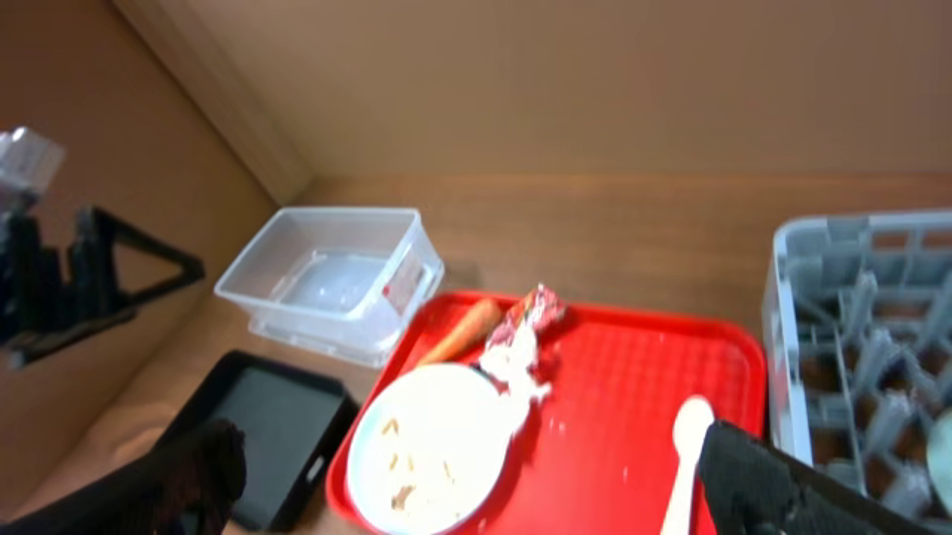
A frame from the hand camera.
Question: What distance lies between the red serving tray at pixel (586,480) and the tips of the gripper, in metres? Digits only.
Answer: 0.397

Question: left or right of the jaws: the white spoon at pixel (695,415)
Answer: right

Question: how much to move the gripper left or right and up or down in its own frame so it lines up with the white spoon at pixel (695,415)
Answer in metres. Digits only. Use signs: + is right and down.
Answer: (0.200, 0.230)

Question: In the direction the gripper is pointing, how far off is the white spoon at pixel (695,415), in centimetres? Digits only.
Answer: 26.7

